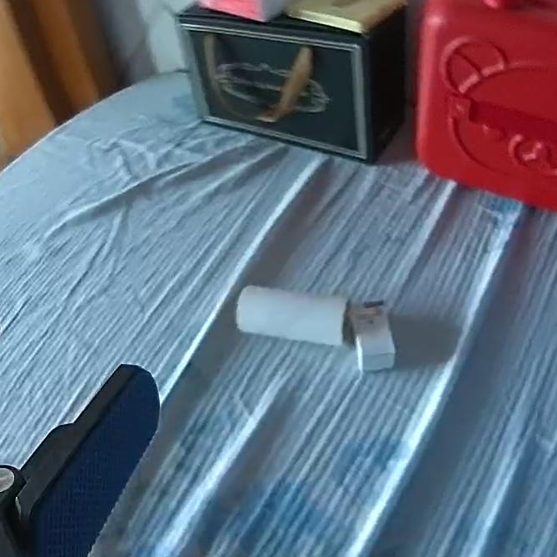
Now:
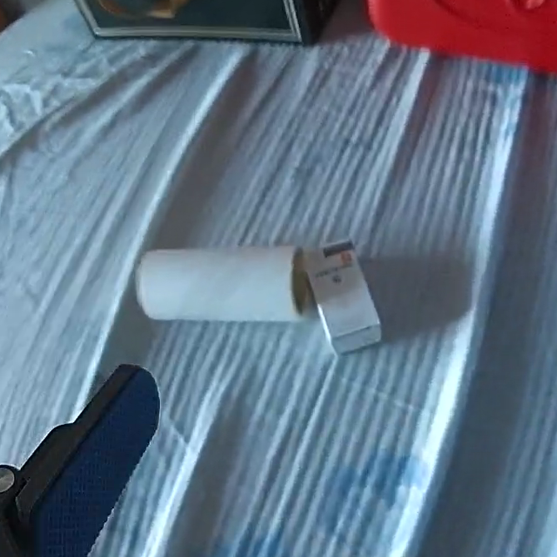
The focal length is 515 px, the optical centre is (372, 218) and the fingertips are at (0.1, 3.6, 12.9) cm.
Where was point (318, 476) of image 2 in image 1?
[337, 447]
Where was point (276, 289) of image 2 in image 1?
[331, 323]
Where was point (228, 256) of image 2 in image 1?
[300, 297]
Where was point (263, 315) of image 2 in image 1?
[318, 339]
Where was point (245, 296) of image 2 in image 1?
[308, 325]
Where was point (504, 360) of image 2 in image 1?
[472, 391]
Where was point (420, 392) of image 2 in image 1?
[413, 403]
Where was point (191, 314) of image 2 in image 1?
[268, 331]
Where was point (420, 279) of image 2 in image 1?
[424, 332]
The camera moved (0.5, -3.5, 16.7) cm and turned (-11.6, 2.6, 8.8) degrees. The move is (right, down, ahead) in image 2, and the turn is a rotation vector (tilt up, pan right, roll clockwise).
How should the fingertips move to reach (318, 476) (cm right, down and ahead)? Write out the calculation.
Same point in image 1: (337, 447)
Lens distortion: noticeable, but triangulation still works here
Corrected for the turn = (337, 447) rotated by (11.6, -2.6, -8.8) degrees = (342, 336)
Shift in y = 336 - 476 = -140 px
Pixels from centre = 336 - 218 = 118 px
Depth = (focal length * move down - pixels from centre * move ahead) / shift = (515 * (-3.5) - 118 * 16.7) / (-140) = (-1802.5 - 1970.6) / (-140) = -3773.1 / (-140) = 27.0 cm
Right of the camera: about -3.1 cm
Down from the camera: about 14.9 cm
Offset = (right, down, depth) - fingertips = (-3.1, 14.9, 27.0) - (0.1, 3.6, 12.9) = (-3.2, 11.3, 14.1) cm
Between the fingers? no
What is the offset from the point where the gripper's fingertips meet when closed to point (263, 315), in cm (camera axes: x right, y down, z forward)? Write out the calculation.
Same point in image 1: (318, 339)
Lens distortion: small
Corrected for the turn = (318, 339) rotated by (11.6, -2.6, -8.8) degrees = (307, 242)
Shift in y = 242 - 315 = -73 px
Pixels from centre = 242 - 218 = 24 px
Depth = (focal length * move down - pixels from centre * move ahead) / shift = (515 * (-3.5) - 24 * 16.7) / (-73) = (-1802.5 - 400.8) / (-73) = -2203.3 / (-73) = 30.2 cm
Right of the camera: about -6.5 cm
Down from the camera: about 5.8 cm
Offset = (right, down, depth) - fingertips = (-6.5, 5.8, 30.2) - (0.1, 3.6, 12.9) = (-6.6, 2.2, 17.3) cm
Between the fingers? no
